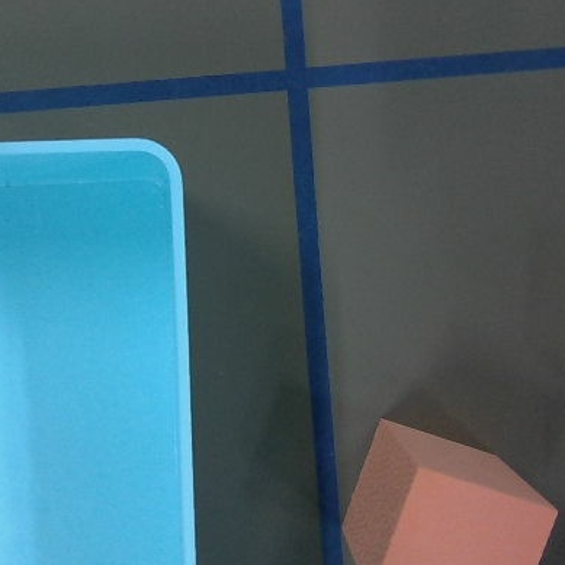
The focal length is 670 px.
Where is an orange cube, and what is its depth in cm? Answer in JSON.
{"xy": [445, 511], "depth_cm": 26.7}
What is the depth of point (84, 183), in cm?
32.6
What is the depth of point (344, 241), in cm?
33.4
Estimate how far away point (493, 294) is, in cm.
33.6
